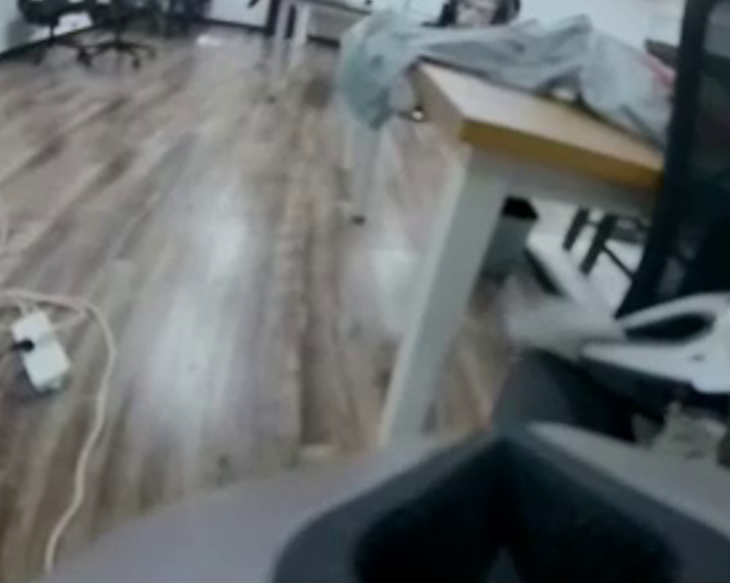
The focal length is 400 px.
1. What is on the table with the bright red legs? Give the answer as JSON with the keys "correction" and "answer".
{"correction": "The table's legs are white, not red.", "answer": "a grey cloth"}
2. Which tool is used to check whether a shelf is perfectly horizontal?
A spirit level
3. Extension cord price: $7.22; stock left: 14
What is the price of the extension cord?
$7.22
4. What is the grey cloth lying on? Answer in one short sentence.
The grey cloth is lying on a table.
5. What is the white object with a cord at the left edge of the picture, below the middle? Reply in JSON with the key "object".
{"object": "power strip"}
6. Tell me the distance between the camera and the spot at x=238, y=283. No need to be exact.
1.3 m
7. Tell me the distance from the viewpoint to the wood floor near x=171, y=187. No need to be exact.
1.6 m
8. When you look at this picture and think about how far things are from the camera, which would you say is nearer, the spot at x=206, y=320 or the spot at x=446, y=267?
The spot at x=446, y=267
